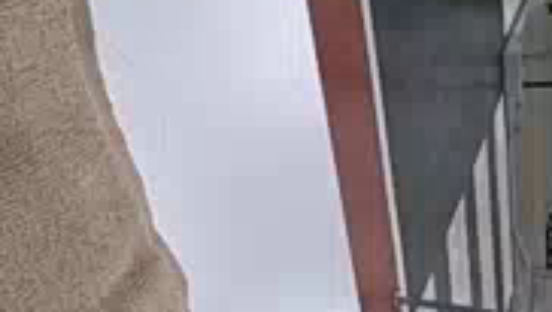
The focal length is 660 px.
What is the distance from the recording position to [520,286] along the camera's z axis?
662.9cm

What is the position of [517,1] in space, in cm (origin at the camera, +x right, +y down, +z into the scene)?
(216.7, -141.3, 626.2)

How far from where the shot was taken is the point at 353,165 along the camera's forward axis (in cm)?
272.4

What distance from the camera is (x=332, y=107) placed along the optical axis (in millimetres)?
2515

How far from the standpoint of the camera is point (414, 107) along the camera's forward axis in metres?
3.453

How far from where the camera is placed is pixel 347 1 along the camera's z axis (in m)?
2.631

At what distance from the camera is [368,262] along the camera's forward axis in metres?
2.929

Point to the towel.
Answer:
[37, 289]

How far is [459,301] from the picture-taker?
4565 millimetres

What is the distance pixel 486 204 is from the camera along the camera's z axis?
525.3 cm
